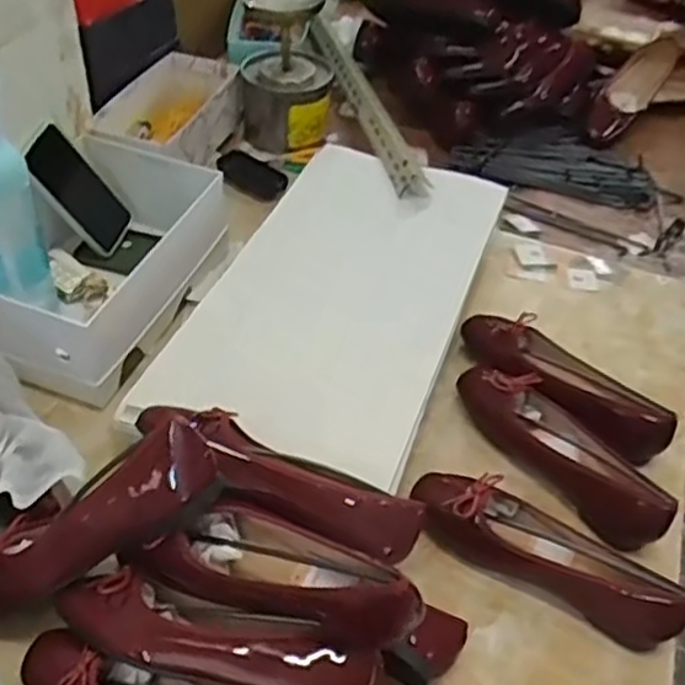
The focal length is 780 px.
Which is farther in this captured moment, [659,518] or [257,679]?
[659,518]

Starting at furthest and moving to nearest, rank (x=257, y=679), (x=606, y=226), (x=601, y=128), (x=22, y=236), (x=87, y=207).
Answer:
(x=601, y=128) → (x=606, y=226) → (x=87, y=207) → (x=22, y=236) → (x=257, y=679)

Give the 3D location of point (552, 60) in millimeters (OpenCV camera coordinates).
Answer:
(348, -466, 1302)

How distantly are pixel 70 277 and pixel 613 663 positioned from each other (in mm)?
711

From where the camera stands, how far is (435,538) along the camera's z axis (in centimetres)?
72.6

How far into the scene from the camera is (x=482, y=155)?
122.6 centimetres

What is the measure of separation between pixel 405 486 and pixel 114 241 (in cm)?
51.0

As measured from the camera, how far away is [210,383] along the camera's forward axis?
767 millimetres

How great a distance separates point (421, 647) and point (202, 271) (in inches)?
20.17

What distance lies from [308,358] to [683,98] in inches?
36.30

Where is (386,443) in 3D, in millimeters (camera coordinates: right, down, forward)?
(46, 105, 810)

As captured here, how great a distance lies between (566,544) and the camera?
0.71 metres

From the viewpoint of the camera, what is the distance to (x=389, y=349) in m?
0.82

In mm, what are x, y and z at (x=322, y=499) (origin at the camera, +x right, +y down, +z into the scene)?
(-17, 135, 668)

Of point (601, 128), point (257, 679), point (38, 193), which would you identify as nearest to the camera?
point (257, 679)

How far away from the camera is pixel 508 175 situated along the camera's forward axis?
4.006 feet

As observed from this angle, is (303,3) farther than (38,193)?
Yes

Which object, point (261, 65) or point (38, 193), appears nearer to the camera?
point (38, 193)

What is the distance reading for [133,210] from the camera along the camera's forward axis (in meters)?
1.01

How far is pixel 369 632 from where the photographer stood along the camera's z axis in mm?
553

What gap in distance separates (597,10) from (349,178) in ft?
2.67

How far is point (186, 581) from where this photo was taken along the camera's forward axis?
0.61m

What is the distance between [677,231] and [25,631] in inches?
38.34
